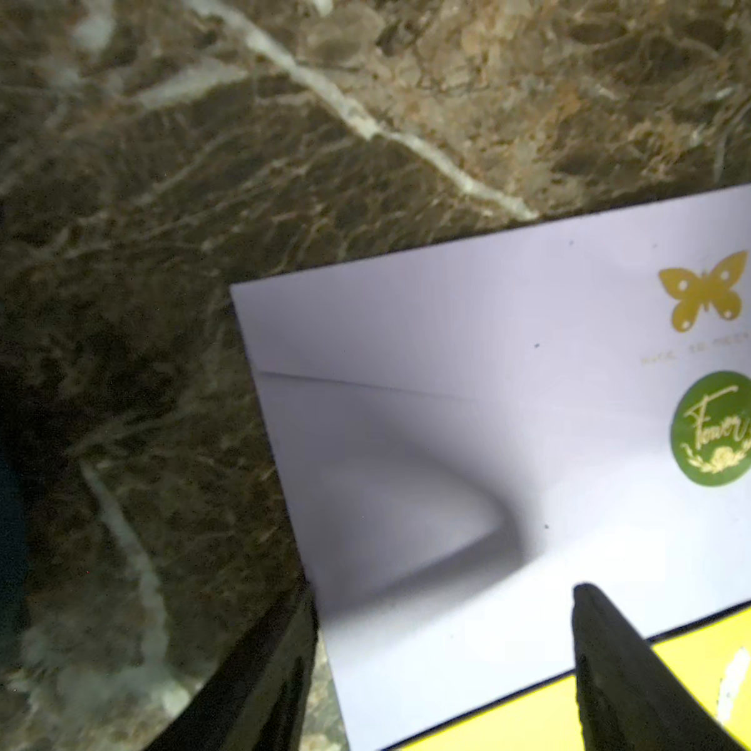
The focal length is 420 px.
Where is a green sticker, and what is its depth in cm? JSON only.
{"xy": [718, 430], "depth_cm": 11.7}
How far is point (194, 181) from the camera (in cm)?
8.0
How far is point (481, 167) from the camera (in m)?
0.093
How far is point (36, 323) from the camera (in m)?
0.077
